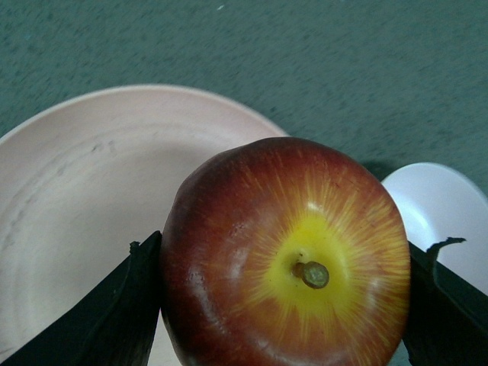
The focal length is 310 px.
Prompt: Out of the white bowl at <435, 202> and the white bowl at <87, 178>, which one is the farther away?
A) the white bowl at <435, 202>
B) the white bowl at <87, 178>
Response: A)

